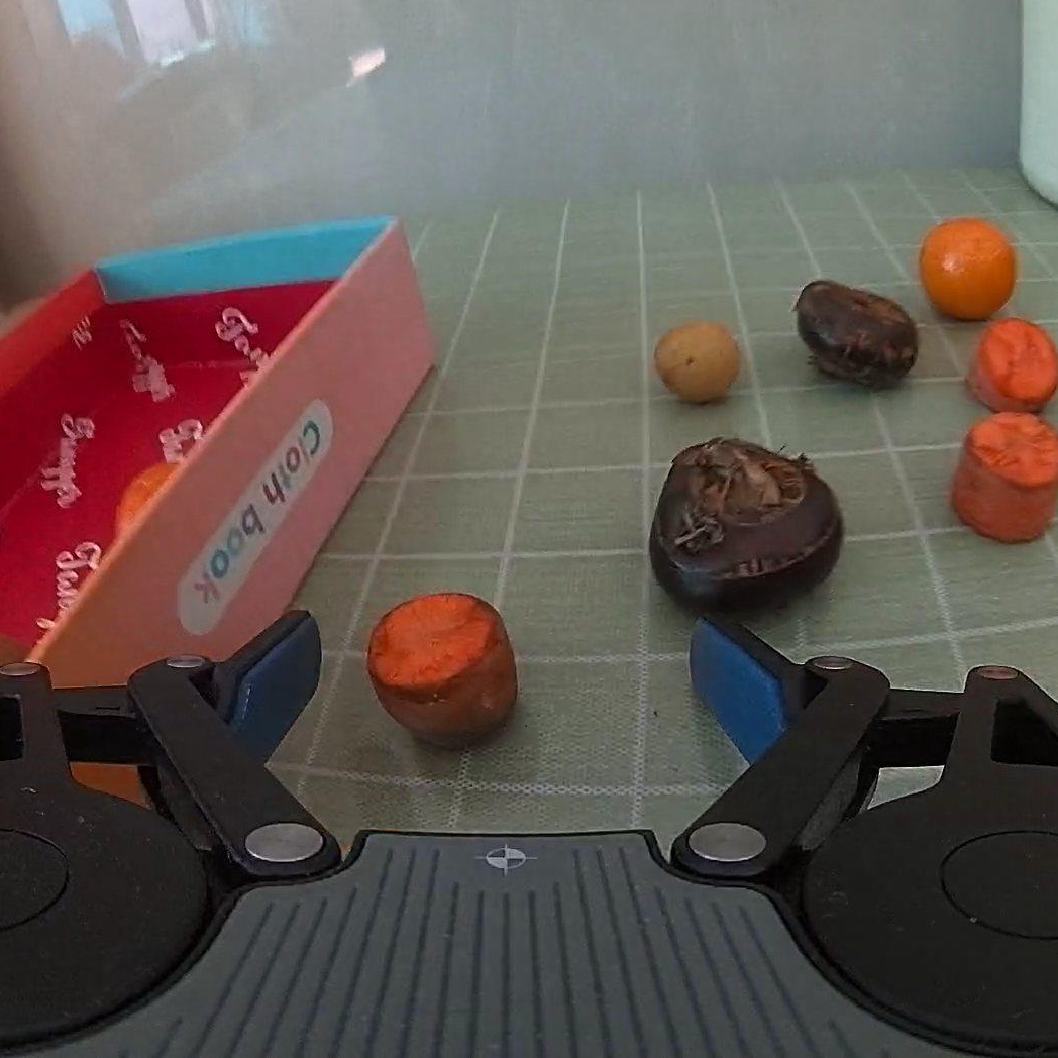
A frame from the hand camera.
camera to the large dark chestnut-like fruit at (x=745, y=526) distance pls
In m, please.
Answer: 0.162 m
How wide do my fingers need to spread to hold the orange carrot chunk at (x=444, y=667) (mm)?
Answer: 30 mm
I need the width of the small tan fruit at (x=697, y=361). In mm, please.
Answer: 28 mm
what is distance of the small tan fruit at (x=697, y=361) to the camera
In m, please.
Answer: 0.228 m
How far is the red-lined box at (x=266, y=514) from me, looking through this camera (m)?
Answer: 0.190 m
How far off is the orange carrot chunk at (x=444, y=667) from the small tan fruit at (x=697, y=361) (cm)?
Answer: 12.9 cm
